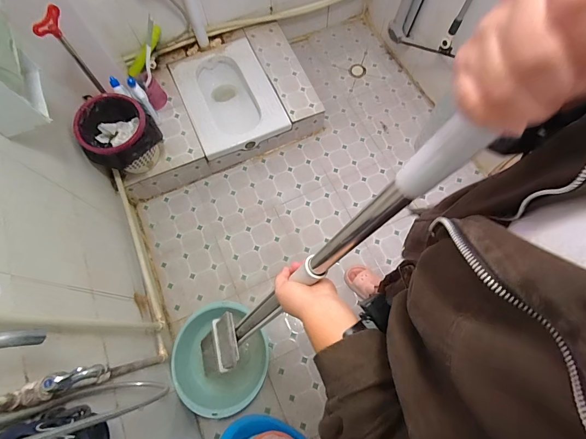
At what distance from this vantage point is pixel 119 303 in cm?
100.0

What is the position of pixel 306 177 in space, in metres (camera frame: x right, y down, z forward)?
(0.069, -0.209, 1.554)

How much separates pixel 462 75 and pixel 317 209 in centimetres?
130.7

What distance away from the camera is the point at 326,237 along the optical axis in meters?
1.425

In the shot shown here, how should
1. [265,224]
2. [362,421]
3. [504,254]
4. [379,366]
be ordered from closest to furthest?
[504,254], [362,421], [379,366], [265,224]

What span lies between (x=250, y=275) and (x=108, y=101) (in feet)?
2.966

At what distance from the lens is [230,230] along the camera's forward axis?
4.806ft

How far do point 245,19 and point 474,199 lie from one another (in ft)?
5.675

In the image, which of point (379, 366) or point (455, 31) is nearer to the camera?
point (379, 366)

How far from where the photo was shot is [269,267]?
1.394 m

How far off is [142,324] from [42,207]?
44.1 cm

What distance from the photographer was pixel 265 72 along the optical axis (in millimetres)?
1577

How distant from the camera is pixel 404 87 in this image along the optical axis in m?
1.803

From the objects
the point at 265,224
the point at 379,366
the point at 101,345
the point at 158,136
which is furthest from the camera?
the point at 265,224

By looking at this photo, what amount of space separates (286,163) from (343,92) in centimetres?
58.0

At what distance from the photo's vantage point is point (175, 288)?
1.366 m

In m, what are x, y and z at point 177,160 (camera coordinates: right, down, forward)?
(-0.515, -0.262, 1.403)

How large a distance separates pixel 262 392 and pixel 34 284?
2.779ft

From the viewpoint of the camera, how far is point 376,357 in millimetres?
340

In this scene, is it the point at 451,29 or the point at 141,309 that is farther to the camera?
the point at 451,29

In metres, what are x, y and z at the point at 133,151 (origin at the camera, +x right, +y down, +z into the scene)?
(-0.591, -0.253, 1.169)

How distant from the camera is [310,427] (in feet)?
3.791

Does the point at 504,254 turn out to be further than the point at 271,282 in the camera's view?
No
